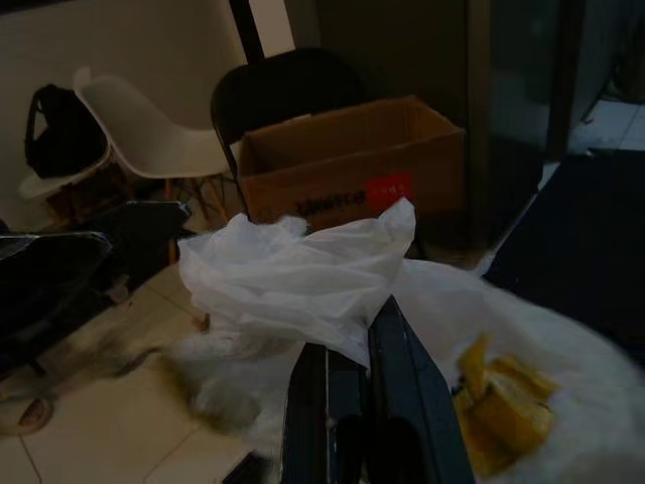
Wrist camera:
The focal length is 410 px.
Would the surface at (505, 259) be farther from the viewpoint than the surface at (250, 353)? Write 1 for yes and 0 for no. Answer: 1
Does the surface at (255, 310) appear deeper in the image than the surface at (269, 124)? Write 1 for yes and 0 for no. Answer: 0
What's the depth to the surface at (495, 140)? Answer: 1027 millimeters.
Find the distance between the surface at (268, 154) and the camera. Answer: 1004 millimeters.
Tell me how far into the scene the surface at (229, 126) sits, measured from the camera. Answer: 993 millimeters.
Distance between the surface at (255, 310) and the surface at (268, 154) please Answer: 948 millimeters.
